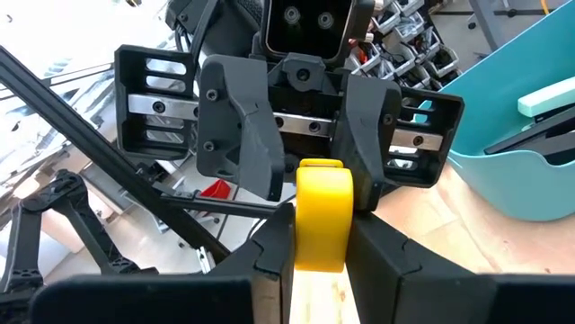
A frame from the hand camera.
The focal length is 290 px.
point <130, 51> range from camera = 0.141 metres.
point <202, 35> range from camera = 0.208 metres.
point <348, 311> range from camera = 0.383 metres.
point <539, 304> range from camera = 0.036 metres.
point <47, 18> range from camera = 3.075 metres.
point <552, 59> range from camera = 0.377 metres.
